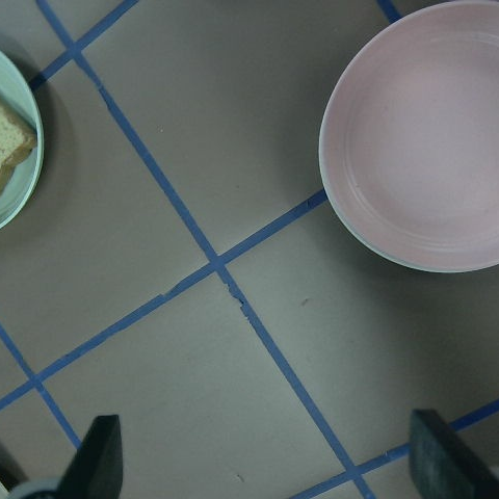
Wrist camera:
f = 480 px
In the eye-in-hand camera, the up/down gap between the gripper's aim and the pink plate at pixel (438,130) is thirteen centimetres up.
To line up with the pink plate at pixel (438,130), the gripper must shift right.
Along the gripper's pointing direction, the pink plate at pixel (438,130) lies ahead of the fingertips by twenty-five centimetres.
